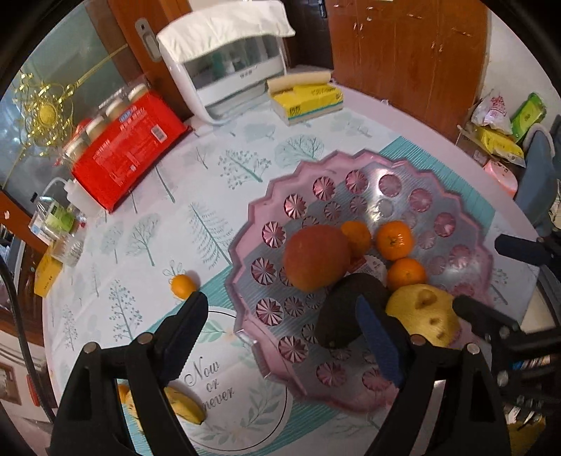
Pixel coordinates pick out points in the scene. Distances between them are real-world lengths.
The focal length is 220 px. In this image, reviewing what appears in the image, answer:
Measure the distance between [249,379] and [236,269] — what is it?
131mm

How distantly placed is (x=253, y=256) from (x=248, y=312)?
0.190 ft

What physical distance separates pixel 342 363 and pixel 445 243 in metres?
0.173

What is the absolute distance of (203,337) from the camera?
0.778 feet

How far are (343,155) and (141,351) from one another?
10.28 inches

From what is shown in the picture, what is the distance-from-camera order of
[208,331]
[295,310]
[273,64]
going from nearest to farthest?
[295,310] → [208,331] → [273,64]

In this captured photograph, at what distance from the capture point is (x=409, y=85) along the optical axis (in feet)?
3.759

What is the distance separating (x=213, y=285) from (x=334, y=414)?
0.719 feet

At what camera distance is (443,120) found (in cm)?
110.8

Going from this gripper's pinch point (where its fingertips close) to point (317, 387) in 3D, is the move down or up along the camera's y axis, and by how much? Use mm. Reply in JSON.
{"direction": "down", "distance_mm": 85}

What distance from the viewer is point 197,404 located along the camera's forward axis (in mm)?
192

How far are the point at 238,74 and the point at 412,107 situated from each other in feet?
5.498

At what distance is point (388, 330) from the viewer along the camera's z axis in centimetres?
7.7

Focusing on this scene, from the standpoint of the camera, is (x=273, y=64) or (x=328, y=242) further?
(x=273, y=64)

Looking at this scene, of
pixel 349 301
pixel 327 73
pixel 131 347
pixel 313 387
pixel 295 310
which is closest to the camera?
pixel 131 347

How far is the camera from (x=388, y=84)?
4.324 feet

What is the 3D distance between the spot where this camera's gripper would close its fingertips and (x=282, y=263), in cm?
10.3

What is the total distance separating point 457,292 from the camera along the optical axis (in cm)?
16.2

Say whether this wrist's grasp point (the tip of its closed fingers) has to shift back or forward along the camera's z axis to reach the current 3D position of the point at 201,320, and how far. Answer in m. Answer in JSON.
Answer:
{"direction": "back", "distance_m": 0.031}

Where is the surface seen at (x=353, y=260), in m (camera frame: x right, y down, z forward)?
(0.087, 0.026, 0.241)

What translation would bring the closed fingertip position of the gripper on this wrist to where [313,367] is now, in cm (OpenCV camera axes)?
(3.1, 7.8, 3.1)

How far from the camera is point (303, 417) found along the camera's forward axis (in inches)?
6.79

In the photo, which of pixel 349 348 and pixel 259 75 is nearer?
pixel 349 348

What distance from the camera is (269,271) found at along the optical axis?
22.1cm

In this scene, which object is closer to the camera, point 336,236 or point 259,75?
point 336,236

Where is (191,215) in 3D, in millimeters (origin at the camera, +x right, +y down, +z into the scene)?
(-146, -37, 337)

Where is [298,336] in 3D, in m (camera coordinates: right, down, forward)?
(0.018, 0.094, 0.188)
